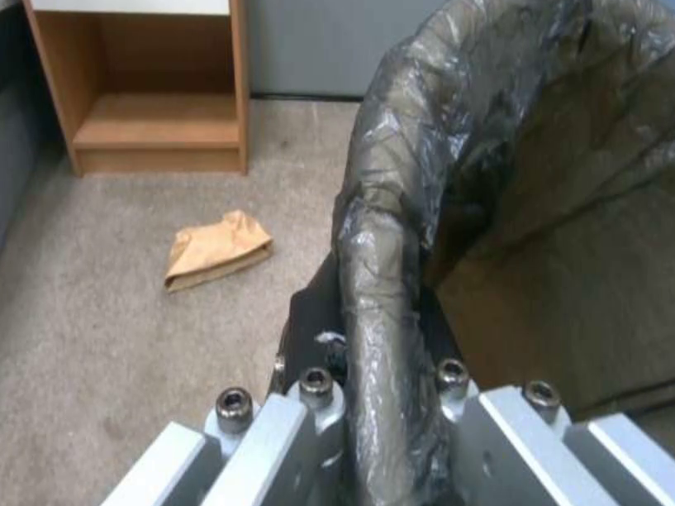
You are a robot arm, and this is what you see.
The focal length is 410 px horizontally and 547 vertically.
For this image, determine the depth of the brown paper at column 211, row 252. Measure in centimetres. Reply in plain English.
Measured from the camera, the brown paper at column 211, row 252 is 72.1 cm away.
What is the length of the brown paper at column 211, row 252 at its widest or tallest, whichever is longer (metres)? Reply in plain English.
In the real world, the longest dimension of the brown paper at column 211, row 252 is about 0.176 m.
